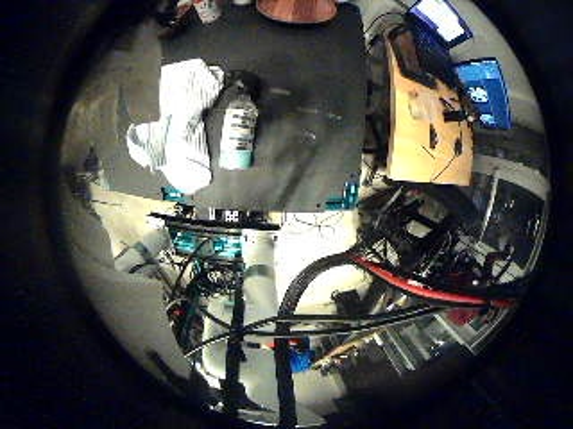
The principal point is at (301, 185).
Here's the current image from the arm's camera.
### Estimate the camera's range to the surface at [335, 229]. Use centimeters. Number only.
139.3

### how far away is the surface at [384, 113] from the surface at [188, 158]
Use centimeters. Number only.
155.5

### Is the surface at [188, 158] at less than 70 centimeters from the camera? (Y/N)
Y

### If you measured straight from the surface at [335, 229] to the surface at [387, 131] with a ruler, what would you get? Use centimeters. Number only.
118.1

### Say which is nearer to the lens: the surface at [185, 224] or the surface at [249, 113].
surface at [249, 113]

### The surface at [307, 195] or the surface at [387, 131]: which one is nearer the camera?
surface at [307, 195]

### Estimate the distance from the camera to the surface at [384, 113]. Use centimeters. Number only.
115.7

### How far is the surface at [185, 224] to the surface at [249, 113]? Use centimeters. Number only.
46.7

